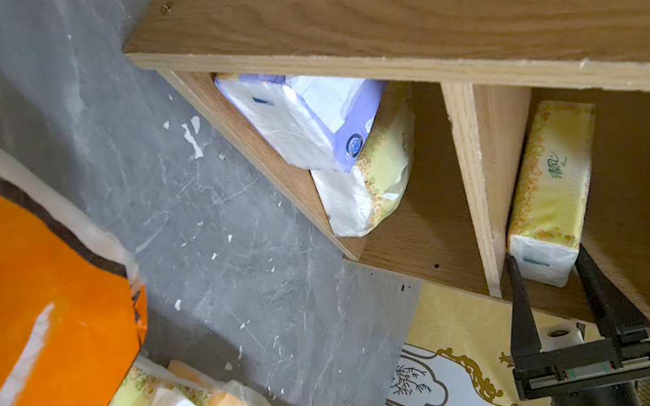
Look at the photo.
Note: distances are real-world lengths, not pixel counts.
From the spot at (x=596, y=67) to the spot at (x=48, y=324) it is 6.7 inches.
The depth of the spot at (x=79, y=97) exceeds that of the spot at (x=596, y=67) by 3.6 inches.
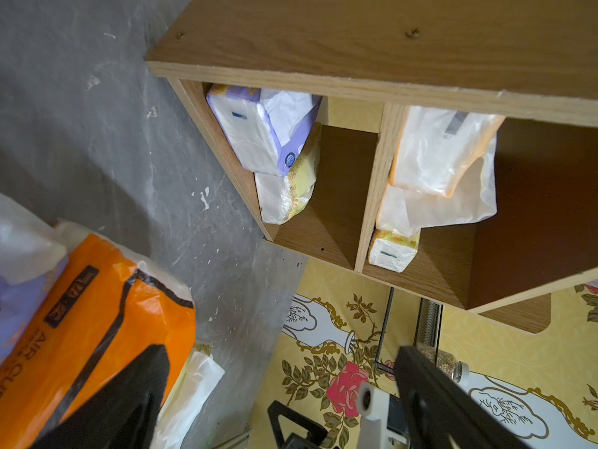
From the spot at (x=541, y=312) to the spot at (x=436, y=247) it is 5.3 inches.
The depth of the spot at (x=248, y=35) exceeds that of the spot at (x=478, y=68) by 1.5 inches.
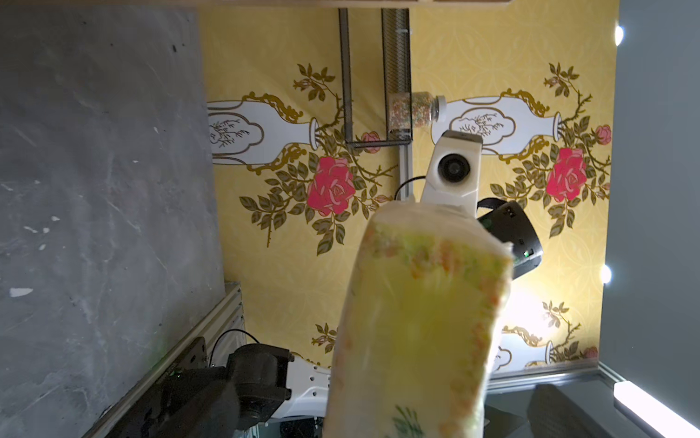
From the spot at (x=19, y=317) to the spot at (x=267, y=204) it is 18.9 inches.
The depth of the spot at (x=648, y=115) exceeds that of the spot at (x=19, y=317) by 15.3 inches.
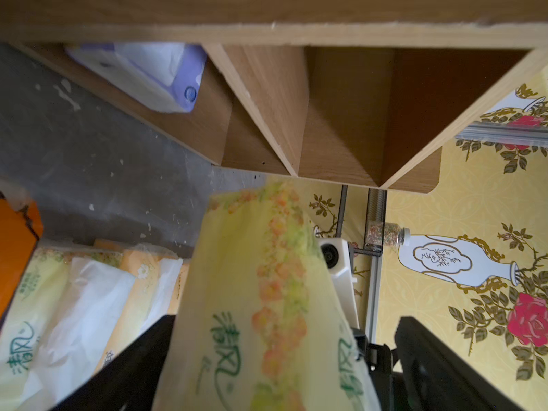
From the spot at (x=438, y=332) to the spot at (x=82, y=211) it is 33.6 inches.
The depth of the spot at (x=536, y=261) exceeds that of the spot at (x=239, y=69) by 19.5 inches.
